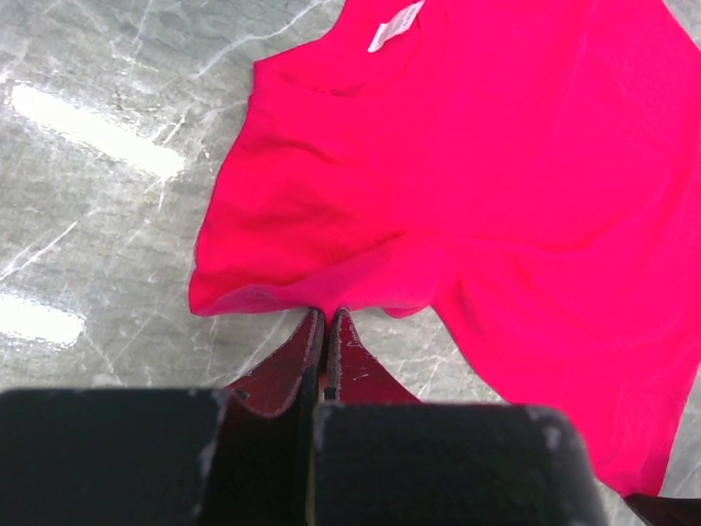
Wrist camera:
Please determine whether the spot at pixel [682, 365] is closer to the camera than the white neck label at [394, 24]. No.
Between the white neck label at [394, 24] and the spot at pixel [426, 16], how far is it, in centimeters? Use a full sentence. Measured point to point, the spot at pixel [426, 16] and the white neck label at [394, 24] are 4.4cm apart.
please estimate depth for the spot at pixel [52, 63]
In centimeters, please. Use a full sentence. The range from the camera to the spot at pixel [52, 63] is 21.8cm.
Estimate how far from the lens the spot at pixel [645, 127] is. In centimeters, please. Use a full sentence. The spot at pixel [645, 127] has a depth from the camera of 43.7cm.
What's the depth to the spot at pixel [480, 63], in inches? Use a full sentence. The camera sees the spot at pixel [480, 63] at a depth of 13.2in.
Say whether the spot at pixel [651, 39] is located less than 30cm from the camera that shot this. No.
